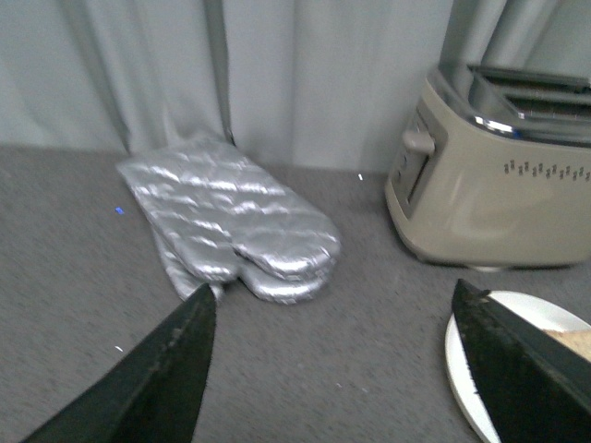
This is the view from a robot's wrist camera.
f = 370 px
Along the camera's viewing axis, the surface at (560, 345) is 70 mm out.
The surface at (66, 50) is at a depth of 441 mm.
Straight-line distance, the surface at (560, 345) to the surface at (262, 190): 390 mm.
